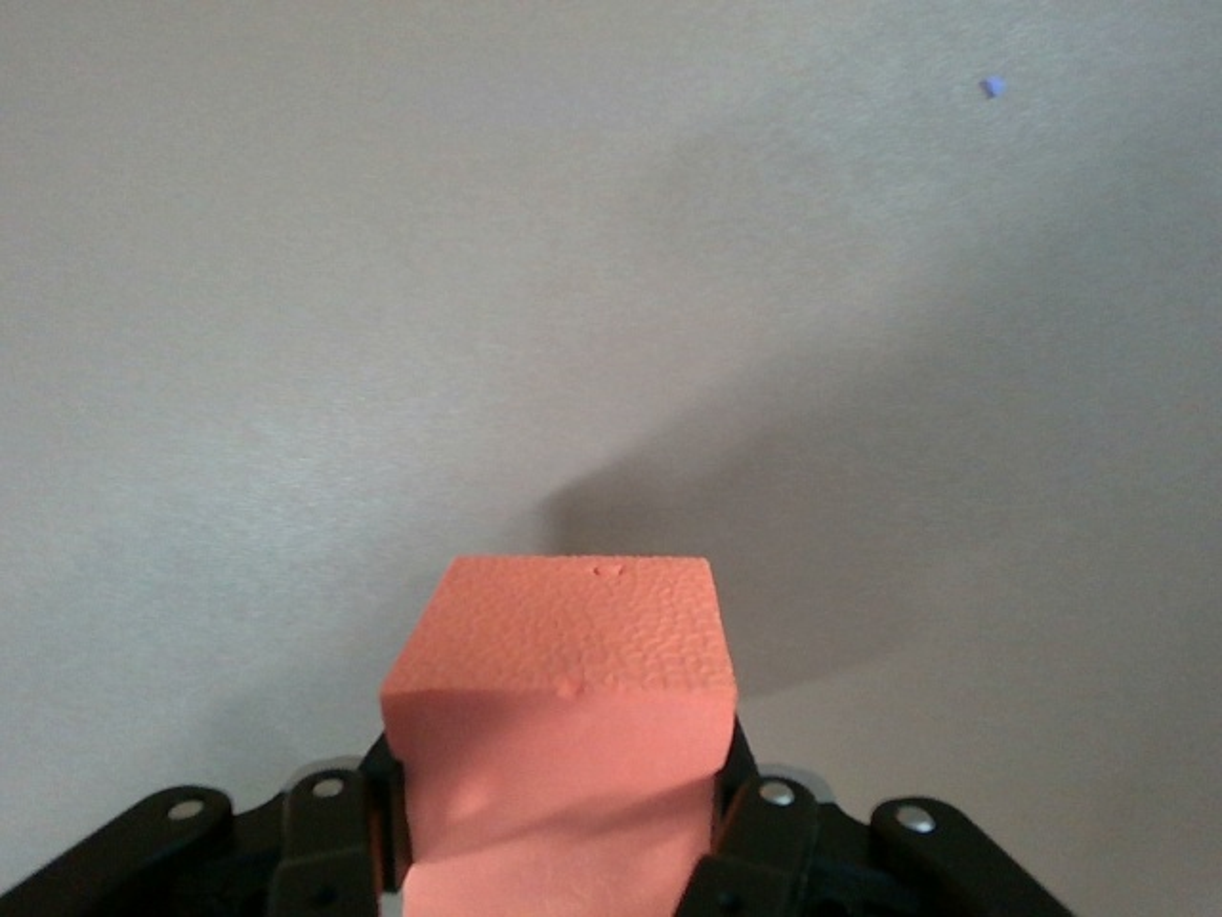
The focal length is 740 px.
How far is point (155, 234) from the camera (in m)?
0.197
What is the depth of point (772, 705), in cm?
21.5
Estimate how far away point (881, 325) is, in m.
0.195
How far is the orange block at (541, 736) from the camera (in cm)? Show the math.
Actual size ≈ 5.6 cm
Endpoints: (388, 736), (730, 736)
Apparent size = 730 − 388 = 342 px
Depth = focal length × actual size ÷ apparent size = 740 × 5.6 ÷ 342 = 12.1 cm
